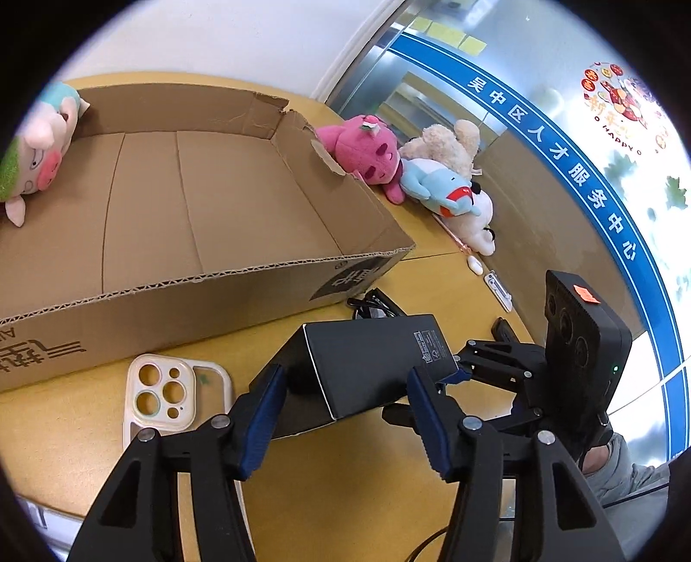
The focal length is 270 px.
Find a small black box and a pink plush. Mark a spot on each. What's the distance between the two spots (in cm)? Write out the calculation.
Small black box: at (344, 367), depth ≈ 10.7 cm
Pink plush: at (363, 145), depth ≈ 40.3 cm
Offset across the image ≈ 29.4 cm
Depth offset = 40.3 − 10.7 = 29.6 cm
Straight-line distance = √(offset across the image² + depth offset²) = √(29.4² + 29.6²) = 41.7 cm
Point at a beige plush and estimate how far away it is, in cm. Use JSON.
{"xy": [454, 149], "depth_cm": 49.1}
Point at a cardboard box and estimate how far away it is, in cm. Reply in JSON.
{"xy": [193, 213], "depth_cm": 21.9}
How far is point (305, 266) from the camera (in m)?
0.151
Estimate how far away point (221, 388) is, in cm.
15.7
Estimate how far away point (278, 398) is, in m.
0.099
